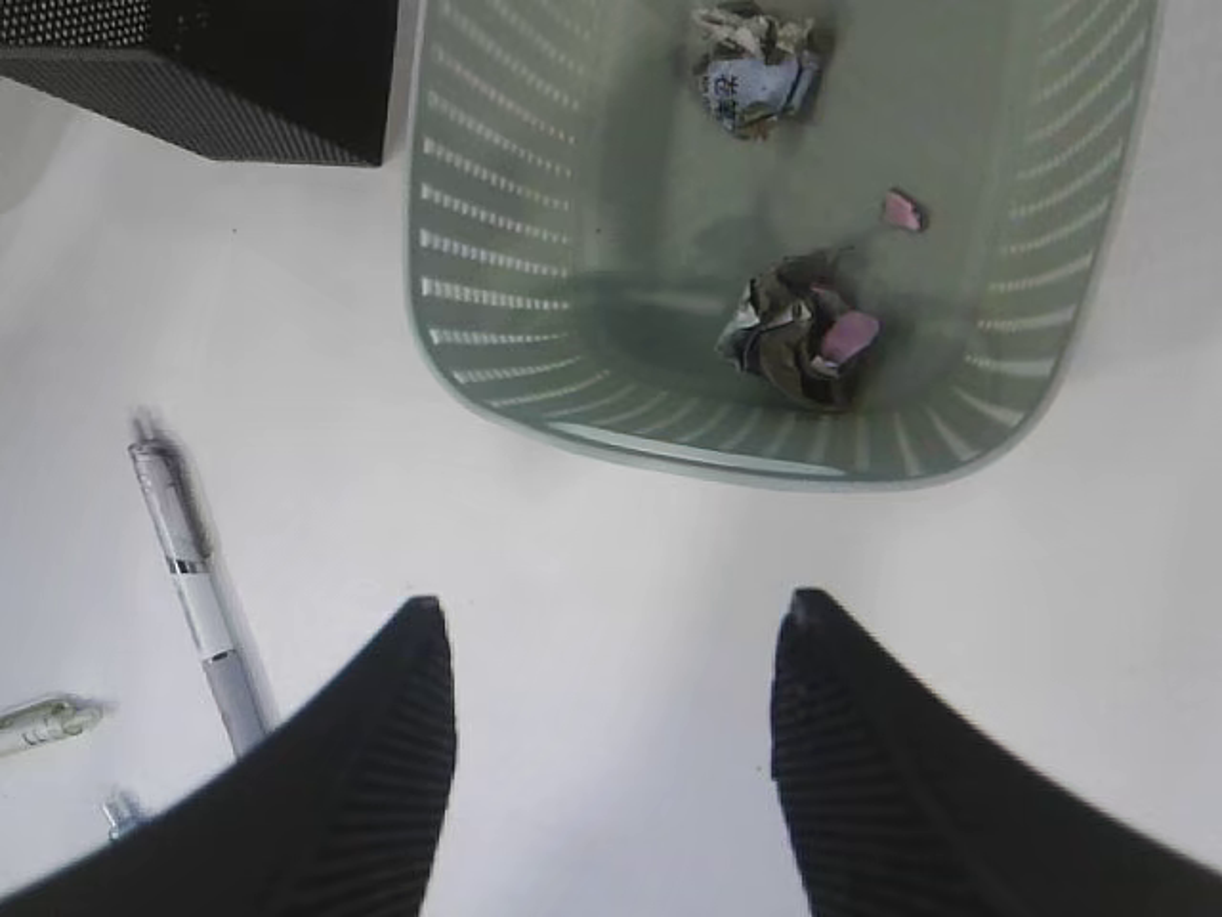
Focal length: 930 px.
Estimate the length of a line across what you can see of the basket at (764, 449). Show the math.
Real span ≈ 15.1 cm
Edge pixels: (407, 243), (1104, 243)
Apparent span = 1104 - 407 = 697 px
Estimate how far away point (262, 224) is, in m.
0.342
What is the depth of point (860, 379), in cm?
27.9
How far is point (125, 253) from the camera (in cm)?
35.9
